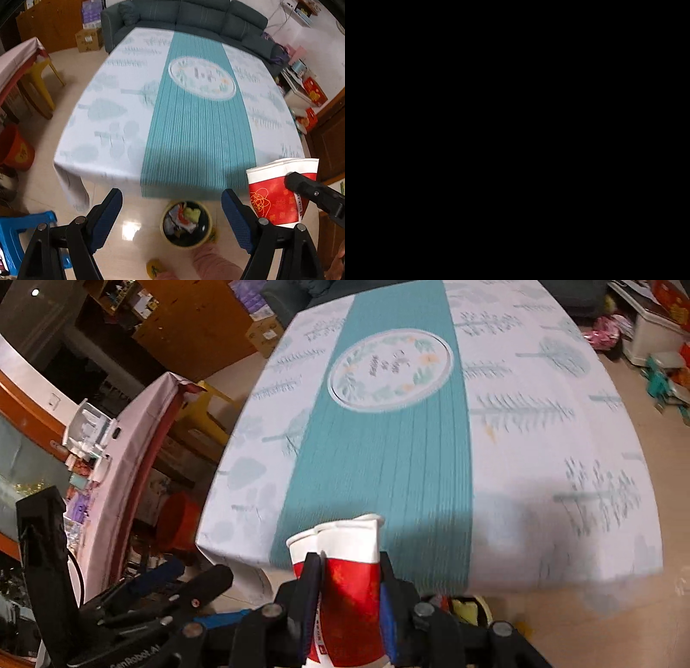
Tell me the distance between pixel x=51, y=157 and the clothed table located at x=123, y=90. In millimeters, please. Answer: roughly 941 mm
Is the distance from the camera to pixel x=93, y=219 greater than the distance to the clothed table located at x=123, y=90? Answer: no
What is the distance between the camera and pixel x=125, y=229, in millimeters? Answer: roughly 699 mm
Pixel x=78, y=207 or pixel x=51, y=157, farther from camera? Answer: pixel x=51, y=157
Please compare pixel x=233, y=180 and pixel x=178, y=274 and say which is nearer to the camera. Answer: pixel x=233, y=180
Pixel x=115, y=114 is how far from the camera, in millimeters? Answer: roughly 274 mm
